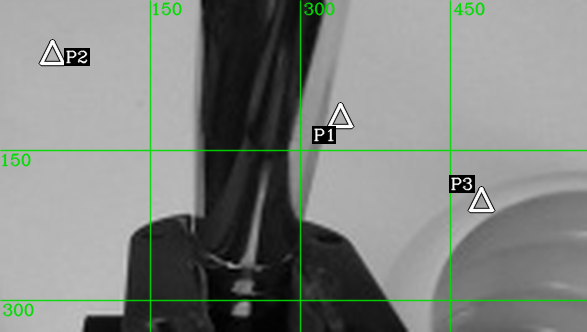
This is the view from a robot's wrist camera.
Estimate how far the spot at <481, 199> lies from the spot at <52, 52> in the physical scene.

Somewhere around 10.7in.

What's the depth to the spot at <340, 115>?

13.6in.

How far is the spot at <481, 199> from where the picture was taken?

I'd estimate 7.9in.

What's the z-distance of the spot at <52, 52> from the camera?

Somewhere near 15.4in.

